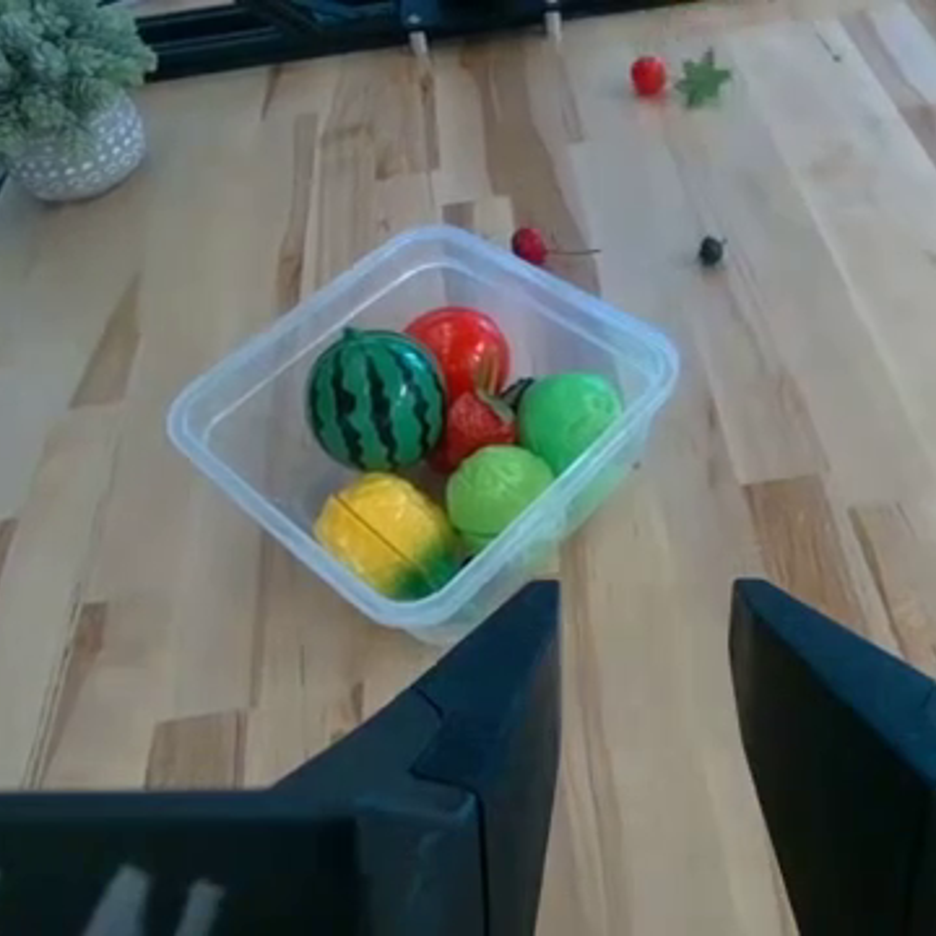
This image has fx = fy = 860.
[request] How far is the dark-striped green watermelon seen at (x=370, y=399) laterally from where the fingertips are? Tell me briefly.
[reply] Close to 4.0 inches left.
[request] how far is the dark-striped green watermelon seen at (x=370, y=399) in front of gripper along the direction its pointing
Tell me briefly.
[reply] Roughly 10.2 inches ahead of the tips.
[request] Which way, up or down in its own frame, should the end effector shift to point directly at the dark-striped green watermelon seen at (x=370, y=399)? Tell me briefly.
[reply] Shift down.
